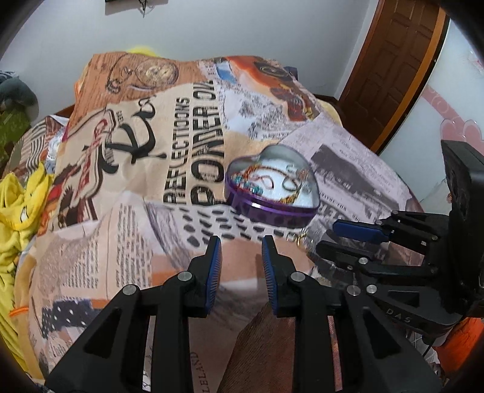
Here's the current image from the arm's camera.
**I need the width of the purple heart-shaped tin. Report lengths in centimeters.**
9.8

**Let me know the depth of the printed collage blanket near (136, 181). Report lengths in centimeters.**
16.2

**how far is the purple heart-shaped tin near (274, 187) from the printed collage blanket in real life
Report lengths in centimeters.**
14.0

